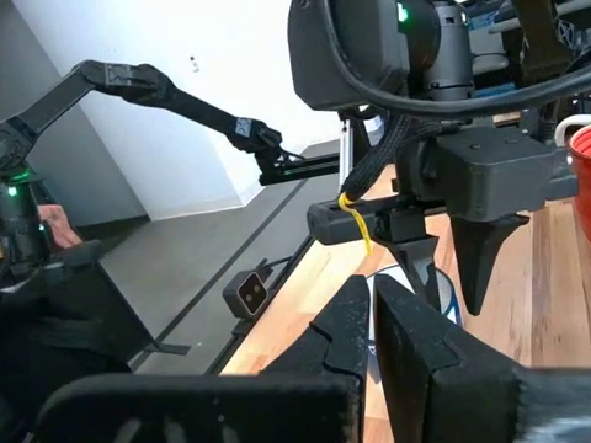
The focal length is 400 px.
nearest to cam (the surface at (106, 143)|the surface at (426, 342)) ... surface at (426, 342)
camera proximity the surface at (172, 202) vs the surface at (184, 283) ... surface at (184, 283)
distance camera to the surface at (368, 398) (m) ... 0.35
